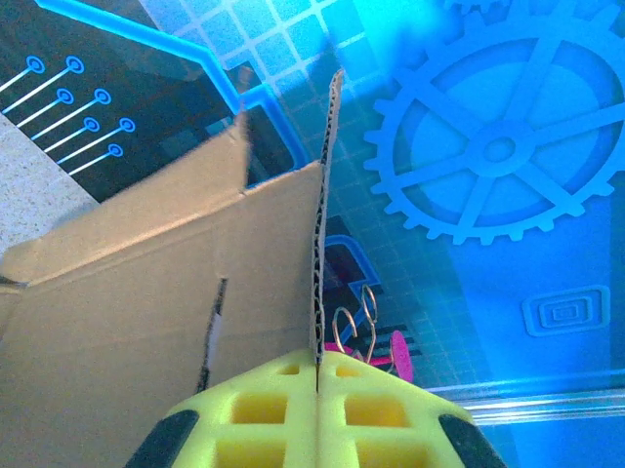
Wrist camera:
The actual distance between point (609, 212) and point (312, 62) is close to 38.8 cm.
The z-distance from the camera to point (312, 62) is 36.2 cm.
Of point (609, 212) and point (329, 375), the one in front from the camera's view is point (329, 375).
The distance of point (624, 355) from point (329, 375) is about 78.5 cm.
